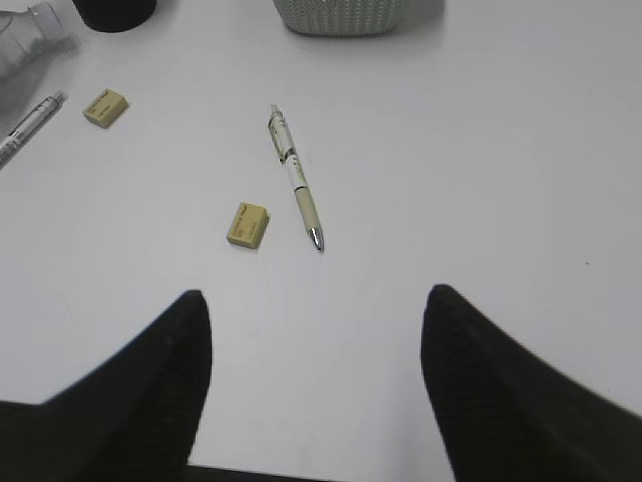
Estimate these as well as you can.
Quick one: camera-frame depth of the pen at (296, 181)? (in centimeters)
39.3 centimeters.
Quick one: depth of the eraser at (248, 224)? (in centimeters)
37.1 centimeters.
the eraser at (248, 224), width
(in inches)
1.0 inches.
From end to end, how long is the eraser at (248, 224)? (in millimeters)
34 millimeters.
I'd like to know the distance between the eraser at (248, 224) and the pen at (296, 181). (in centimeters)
5.4 centimeters.
